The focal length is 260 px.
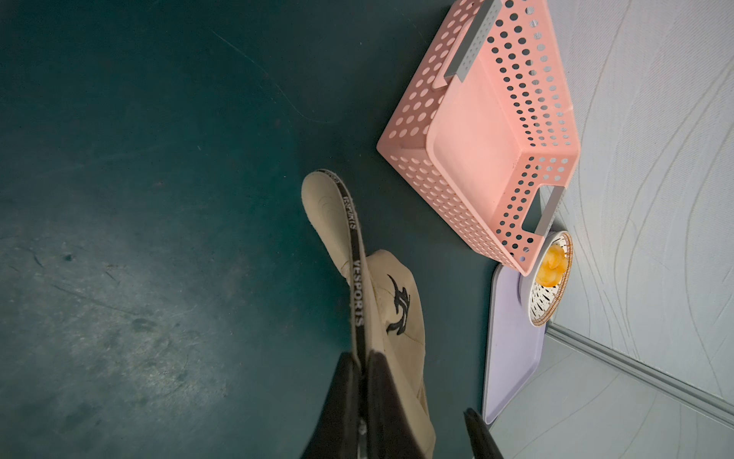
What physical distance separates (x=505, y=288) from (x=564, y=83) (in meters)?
0.334

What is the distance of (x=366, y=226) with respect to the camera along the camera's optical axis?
285mm

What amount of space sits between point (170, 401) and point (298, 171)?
0.206 meters

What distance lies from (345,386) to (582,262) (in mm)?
721

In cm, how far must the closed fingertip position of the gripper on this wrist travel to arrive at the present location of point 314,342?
20.1

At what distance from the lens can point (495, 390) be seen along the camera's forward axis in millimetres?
563

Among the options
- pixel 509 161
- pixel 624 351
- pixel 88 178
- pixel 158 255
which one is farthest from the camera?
pixel 624 351

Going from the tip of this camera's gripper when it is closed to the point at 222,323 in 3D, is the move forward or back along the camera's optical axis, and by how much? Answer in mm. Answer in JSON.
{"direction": "forward", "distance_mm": 124}

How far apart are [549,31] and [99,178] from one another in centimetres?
41.7

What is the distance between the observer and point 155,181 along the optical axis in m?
0.177

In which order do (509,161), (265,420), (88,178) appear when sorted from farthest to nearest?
(509,161) > (265,420) > (88,178)

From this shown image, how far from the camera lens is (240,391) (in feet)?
0.789

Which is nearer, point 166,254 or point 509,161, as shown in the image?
point 166,254

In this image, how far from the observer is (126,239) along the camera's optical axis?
17.4 cm

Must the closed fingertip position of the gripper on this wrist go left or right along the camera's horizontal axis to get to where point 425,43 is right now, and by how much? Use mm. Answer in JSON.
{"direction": "right", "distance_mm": 68}

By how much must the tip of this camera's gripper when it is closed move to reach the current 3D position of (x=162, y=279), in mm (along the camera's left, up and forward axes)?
(149, 11, 95)

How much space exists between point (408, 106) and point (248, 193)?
17.2cm

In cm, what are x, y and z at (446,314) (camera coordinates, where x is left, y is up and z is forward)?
(-13.1, -13.6, 40.6)

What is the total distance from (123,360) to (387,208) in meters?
0.257

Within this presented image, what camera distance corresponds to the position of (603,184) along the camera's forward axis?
0.466 m

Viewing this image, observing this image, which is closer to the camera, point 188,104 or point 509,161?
point 188,104

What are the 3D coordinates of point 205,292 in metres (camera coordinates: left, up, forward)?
(0.128, -0.052, 0.208)

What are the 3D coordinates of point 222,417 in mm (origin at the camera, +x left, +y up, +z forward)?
(129, -167, 235)

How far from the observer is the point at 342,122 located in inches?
9.70

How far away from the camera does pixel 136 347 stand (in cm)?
18.9

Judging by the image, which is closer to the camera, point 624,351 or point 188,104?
point 188,104

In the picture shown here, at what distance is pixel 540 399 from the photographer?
0.678m
